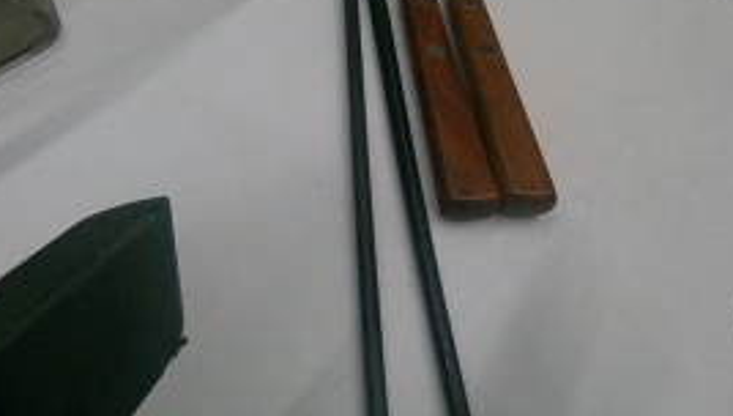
Need the camera-distance difference: the black chopsticks near (411, 206) minus the point at (42, 296).
Answer: 102 millimetres
The point at (75, 108) or the point at (523, 340), which one's closer?
Answer: the point at (523, 340)
Camera distance of the point at (36, 244)?
Answer: 151 millimetres
whats closer to the camera the point at (192, 42) or the point at (252, 165)
Answer: the point at (252, 165)
Depth reading at the point at (381, 291)?
Answer: 153 millimetres
